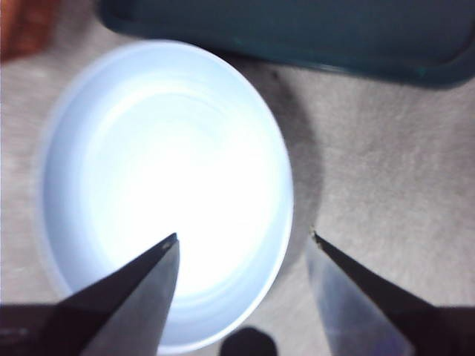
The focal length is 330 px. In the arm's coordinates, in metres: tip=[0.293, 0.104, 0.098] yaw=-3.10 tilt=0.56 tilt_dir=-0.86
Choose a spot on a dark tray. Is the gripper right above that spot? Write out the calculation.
Dark tray: pixel (413, 41)
Going straight down, the gripper lands at: (291, 235)
Error right in the picture ~ 0.065 m
Error up in the picture ~ 0.108 m
Picture right, in the arm's axes = (cos(yaw), sin(yaw)) = (cos(-3.10), sin(-3.10)) = (-0.999, -0.042)
Picture up, in the arm's axes = (-sin(yaw), cos(yaw)) = (0.042, -0.999)
Move = error right * picture right + error up * picture up = 0.065 * (-0.999, -0.042) + 0.108 * (0.042, -0.999) = (-0.060, -0.111) m
Target = tip + move = (0.293, 0.104) + (-0.060, -0.111) = (0.233, -0.007) m
Length of the move = sqrt((-0.060)**2 + (-0.111)**2) = 0.126 m
Lined up (within 0.02 m)? 0.126 >= 0.02, so no
